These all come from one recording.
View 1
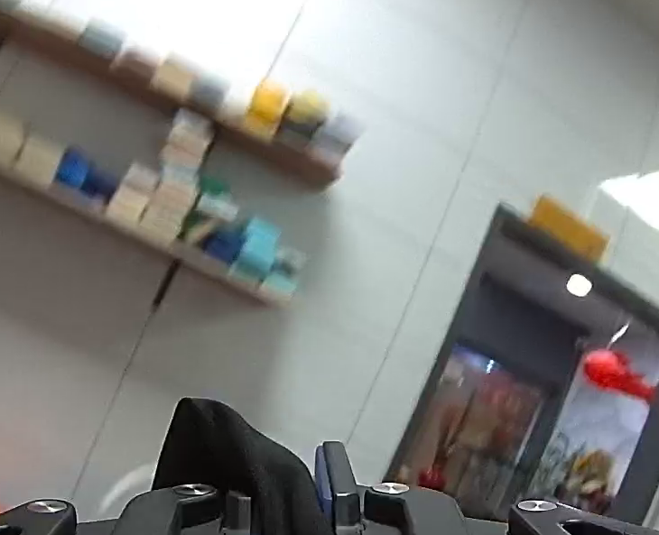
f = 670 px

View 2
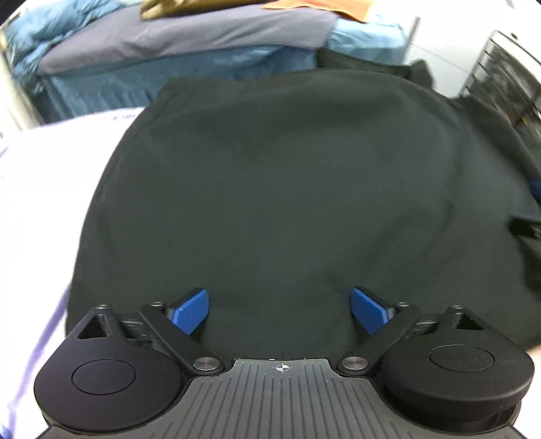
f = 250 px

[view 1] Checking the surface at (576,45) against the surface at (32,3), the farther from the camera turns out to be the surface at (576,45).
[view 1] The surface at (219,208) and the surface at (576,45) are 1.3 m apart.
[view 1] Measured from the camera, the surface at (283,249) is 1.6 m away.
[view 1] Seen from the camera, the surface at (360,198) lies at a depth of 1.7 m.
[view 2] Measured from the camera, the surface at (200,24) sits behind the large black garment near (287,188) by 0.3 m.
